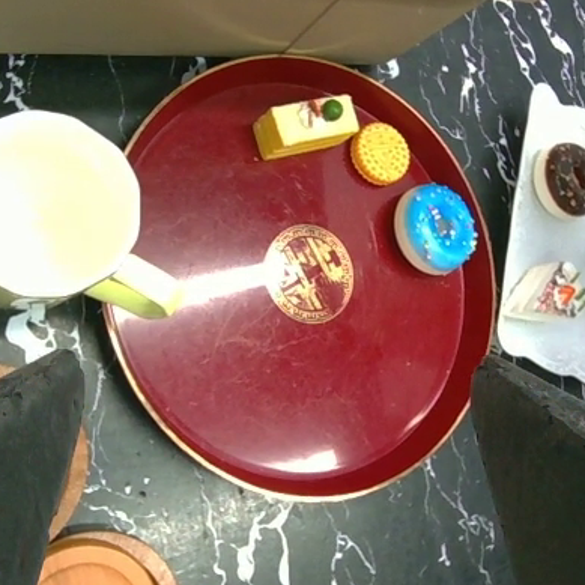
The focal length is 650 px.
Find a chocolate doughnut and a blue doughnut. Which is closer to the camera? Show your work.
Chocolate doughnut: at (569, 175), depth: about 55.6 cm
Blue doughnut: at (435, 227), depth: about 48.0 cm
Comparison: 48.0 < 55.6
Closer: blue doughnut
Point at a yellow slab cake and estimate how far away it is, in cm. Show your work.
Pixel: (312, 125)
Endpoints: (256, 136), (354, 116)
Size in the image = sqrt((354 - 256)^2 + (136 - 116)^2) = 100 px
Real size: about 7.0 cm
Depth = focal length * real size / size in the image = 650 * 7.0 / 100 = 45.5 cm
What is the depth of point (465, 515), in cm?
49.4
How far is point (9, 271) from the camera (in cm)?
26.7
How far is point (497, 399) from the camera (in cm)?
13.1
